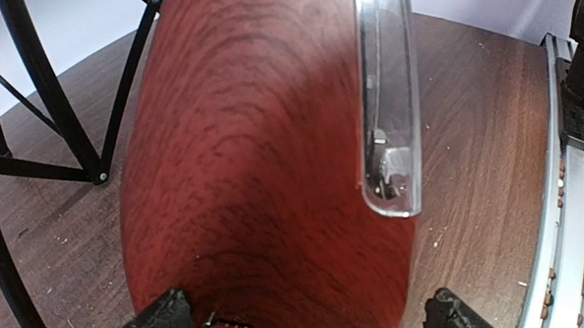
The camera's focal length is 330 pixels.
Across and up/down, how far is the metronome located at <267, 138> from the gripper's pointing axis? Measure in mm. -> 10 millimetres left / 53 millimetres up
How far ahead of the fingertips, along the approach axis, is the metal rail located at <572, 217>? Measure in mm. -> ~96 millimetres
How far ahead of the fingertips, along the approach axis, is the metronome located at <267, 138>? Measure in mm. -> ~11 millimetres
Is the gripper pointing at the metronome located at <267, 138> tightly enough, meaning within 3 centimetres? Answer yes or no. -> No
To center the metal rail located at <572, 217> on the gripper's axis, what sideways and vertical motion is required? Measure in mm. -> 212 millimetres right / 54 millimetres down
